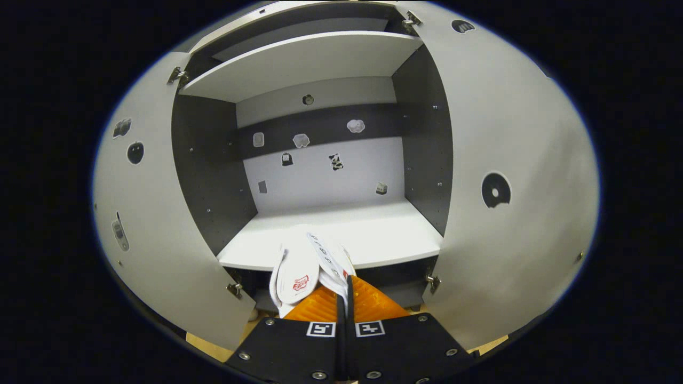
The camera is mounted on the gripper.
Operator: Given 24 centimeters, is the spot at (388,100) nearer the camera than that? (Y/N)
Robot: N.
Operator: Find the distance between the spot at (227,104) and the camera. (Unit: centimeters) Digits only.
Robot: 36.7
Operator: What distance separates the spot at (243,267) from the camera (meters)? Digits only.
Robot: 0.287
